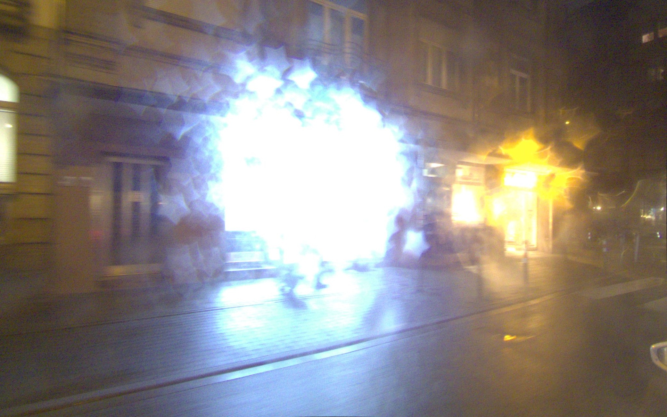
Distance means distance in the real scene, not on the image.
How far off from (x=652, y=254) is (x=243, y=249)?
15047mm

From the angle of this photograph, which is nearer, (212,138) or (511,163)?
(212,138)

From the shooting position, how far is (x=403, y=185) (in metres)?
9.48

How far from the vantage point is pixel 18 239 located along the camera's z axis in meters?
5.57

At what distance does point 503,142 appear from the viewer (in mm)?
11972

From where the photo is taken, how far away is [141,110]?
5903 mm

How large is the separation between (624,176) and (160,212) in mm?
36465

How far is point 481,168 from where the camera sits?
1124 cm

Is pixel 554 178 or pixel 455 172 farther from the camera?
pixel 554 178

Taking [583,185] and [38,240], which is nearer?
[38,240]

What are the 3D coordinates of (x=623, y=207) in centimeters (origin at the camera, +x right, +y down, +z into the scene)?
(2482, -31, 2957)

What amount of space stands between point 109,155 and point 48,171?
0.97 metres

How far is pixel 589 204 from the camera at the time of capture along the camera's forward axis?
31825 millimetres

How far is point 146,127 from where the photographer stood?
6362 millimetres

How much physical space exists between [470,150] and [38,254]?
970 centimetres

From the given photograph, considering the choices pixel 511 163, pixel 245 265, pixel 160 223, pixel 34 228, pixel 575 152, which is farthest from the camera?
pixel 575 152

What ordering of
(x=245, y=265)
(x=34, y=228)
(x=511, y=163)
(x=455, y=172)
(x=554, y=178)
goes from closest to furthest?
(x=34, y=228) < (x=245, y=265) < (x=455, y=172) < (x=511, y=163) < (x=554, y=178)

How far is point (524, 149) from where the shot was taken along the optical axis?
12.6 meters

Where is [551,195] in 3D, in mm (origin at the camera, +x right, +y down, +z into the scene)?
(8303, -562, 13197)

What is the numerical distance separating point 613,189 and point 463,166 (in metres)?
27.5

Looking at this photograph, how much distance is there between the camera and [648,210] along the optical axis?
30483mm

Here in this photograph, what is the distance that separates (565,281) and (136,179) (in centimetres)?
904

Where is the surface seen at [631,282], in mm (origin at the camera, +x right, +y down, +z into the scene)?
(6365, 1484, 7370)
